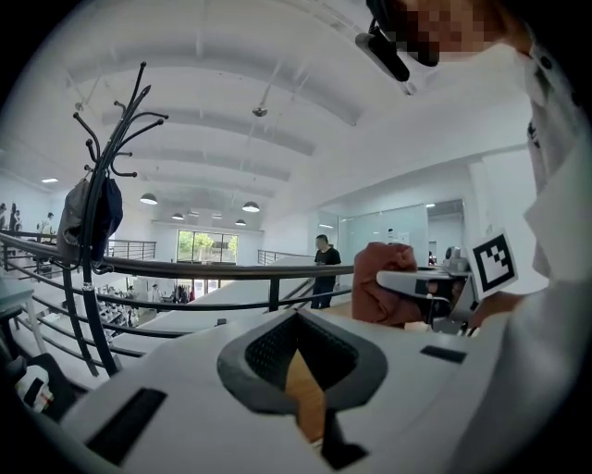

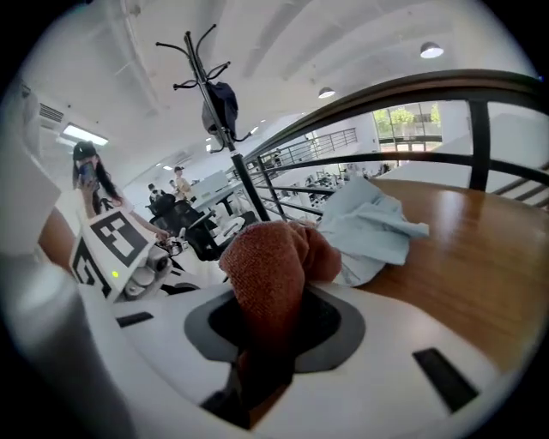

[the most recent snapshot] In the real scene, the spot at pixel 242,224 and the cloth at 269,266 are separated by 1.1 m, point to point.
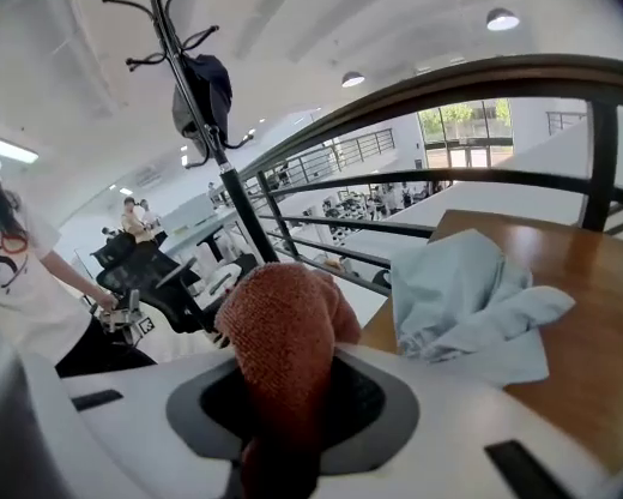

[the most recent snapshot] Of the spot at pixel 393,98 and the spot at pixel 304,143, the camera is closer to the spot at pixel 393,98.
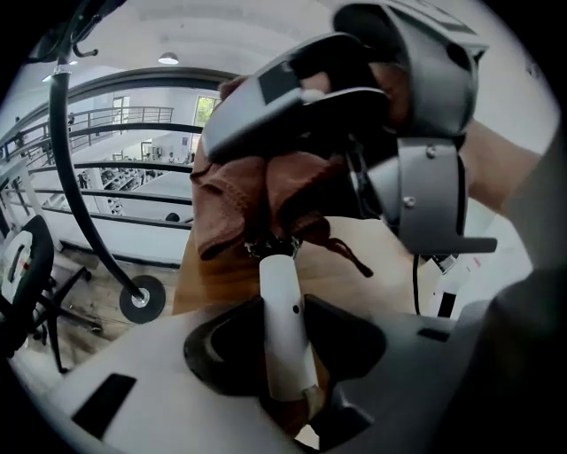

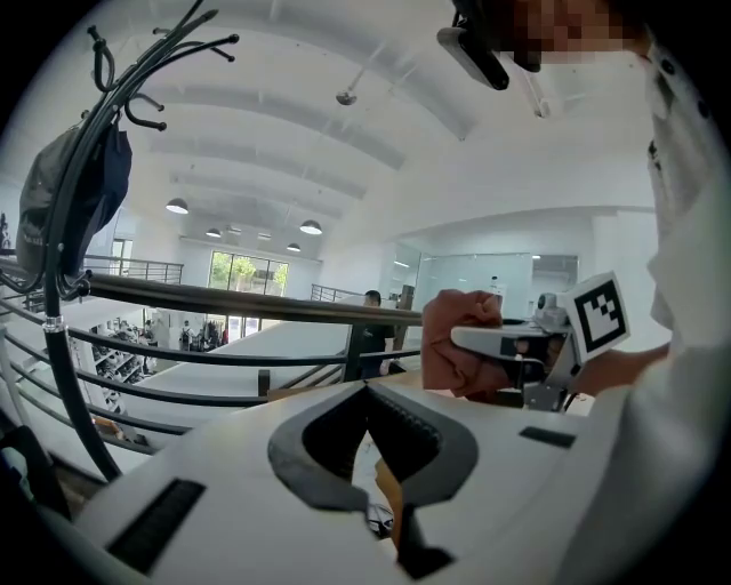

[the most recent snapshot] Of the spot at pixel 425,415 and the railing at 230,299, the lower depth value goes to the spot at pixel 425,415.
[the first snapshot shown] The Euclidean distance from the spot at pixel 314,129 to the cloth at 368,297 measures 3.7 m.
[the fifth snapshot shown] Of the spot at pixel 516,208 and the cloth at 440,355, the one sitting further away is the spot at pixel 516,208.
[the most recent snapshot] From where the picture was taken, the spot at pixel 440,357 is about 0.2 m away.
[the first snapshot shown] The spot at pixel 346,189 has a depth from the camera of 2.6 m.
